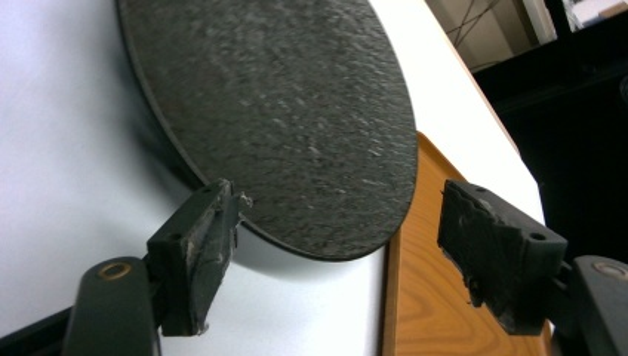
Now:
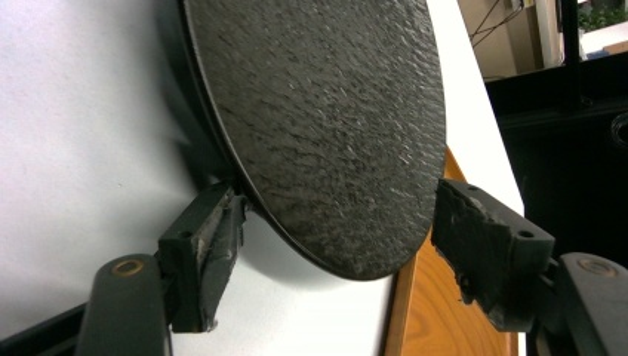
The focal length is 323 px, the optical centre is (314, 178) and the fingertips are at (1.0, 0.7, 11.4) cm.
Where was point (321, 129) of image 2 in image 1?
[280, 135]
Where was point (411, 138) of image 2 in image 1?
[379, 132]
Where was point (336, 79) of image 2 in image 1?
[291, 90]
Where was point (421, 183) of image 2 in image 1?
[395, 171]
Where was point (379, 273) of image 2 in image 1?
[354, 254]
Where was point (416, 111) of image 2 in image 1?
[382, 107]
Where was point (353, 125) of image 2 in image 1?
[314, 128]
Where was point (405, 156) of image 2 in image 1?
[375, 149]
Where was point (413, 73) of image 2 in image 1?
[373, 73]
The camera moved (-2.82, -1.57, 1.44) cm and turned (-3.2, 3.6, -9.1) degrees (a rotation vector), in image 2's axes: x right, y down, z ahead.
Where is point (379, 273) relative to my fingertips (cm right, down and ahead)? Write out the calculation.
In image 1: (354, 254)
Lens distortion: small
With the camera's turn undone = (354, 254) rotated by (3.2, -3.6, 9.1) degrees = (322, 239)
Shift in x = 322 - 379 = -57 px
Pixels from centre = 322 - 314 = 8 px
Depth = (focal length × move right - pixels from centre × move ahead) / shift = (323 × (-2.82) - 8 × 1.44) / (-57) = (-910.86 - 11.52) / (-57) = -922.38 / (-57) = 16.2 cm
Right of the camera = (x - centre x) × depth / focal length = (379 - 314) × 16.2 / 323 = 3.3 cm
Down from the camera = (y - centre y) × depth / focal length = (273 - 178) × 16.2 / 323 = 4.8 cm
Offset = (right, down, depth) - fingertips = (3.3, 4.8, 16.2) - (1.0, 0.7, 11.4) = (2.3, 4.1, 4.8) cm
Between the fingers? no
